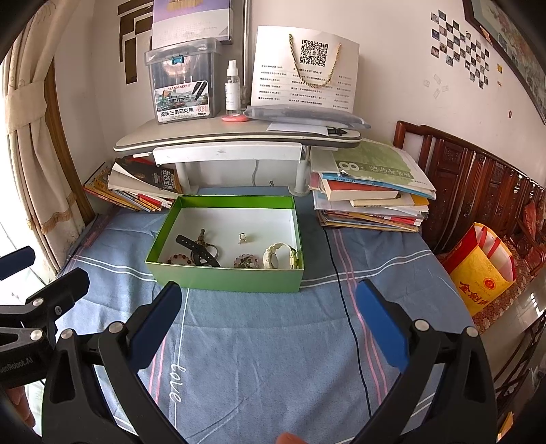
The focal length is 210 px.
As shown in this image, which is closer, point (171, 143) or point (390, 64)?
point (171, 143)

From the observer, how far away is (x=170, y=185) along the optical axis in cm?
54.2

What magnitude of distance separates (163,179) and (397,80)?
2.511 ft

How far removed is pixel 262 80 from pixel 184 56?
0.579 ft

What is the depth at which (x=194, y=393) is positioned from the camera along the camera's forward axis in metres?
0.218

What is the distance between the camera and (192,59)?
30.2cm

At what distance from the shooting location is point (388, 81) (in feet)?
1.472

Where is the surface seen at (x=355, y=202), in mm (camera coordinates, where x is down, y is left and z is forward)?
(-42, -179, 416)

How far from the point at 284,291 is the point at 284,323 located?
6.2 centimetres

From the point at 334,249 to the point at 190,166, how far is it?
0.494 m

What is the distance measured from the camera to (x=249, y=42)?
14.89 inches

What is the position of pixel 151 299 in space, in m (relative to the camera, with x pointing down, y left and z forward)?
(0.149, 0.229, 0.338)

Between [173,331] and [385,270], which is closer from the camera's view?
[173,331]

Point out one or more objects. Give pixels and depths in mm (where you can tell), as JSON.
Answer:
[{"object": "white watch", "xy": [278, 255], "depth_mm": 410}, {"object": "green box", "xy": [225, 278], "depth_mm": 336}, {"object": "small ring", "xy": [243, 238]}, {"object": "black watch", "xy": [198, 247], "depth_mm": 348}, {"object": "black cable", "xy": [345, 307]}, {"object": "yellow bag", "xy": [481, 269]}]

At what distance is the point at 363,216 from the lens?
0.484 m

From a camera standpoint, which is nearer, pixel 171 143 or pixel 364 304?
pixel 364 304

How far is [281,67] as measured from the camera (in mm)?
351

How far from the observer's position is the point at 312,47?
0.313 metres
